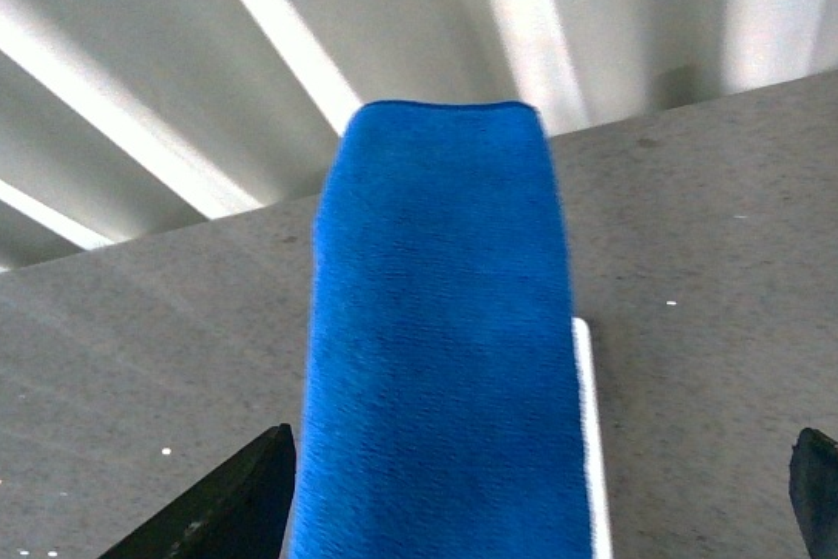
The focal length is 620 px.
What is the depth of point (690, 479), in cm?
32.2
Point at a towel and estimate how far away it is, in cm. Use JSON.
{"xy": [440, 553], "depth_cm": 19.3}
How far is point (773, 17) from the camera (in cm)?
39.4
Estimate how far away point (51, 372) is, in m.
0.522
